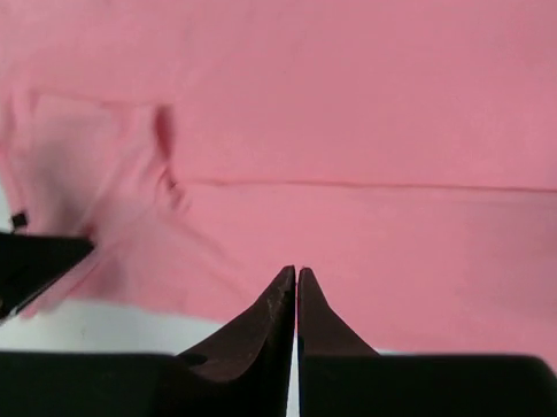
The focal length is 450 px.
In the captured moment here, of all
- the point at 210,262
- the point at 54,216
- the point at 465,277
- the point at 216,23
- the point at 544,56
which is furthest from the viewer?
the point at 54,216

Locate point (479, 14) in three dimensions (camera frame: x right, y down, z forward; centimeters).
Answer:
(11.9, -11.5, 25.8)

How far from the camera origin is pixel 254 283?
0.364 metres

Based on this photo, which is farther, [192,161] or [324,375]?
[192,161]

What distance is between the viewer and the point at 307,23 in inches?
12.07

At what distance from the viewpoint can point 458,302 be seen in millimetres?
293

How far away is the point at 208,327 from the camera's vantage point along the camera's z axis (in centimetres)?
39.5

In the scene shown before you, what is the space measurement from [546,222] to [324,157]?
0.148 meters

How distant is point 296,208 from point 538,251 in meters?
0.164

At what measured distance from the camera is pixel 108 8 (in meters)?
0.381

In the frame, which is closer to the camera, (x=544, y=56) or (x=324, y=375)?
(x=324, y=375)

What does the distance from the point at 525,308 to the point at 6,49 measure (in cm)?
49.5

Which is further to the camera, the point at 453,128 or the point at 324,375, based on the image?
the point at 453,128

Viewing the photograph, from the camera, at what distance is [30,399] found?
0.109 feet

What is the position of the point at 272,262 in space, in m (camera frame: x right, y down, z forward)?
(-0.004, 0.042, 0.353)

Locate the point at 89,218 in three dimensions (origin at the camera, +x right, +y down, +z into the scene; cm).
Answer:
(-17.5, 1.0, 43.1)

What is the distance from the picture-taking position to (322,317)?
0.100 metres

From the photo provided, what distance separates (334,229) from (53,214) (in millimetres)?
291

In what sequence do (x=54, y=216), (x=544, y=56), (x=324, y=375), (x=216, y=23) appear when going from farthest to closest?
(x=54, y=216), (x=216, y=23), (x=544, y=56), (x=324, y=375)

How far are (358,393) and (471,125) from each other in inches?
10.72

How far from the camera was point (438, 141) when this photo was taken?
28.1 cm

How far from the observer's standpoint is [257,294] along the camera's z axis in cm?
36.4

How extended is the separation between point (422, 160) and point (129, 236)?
10.42 inches
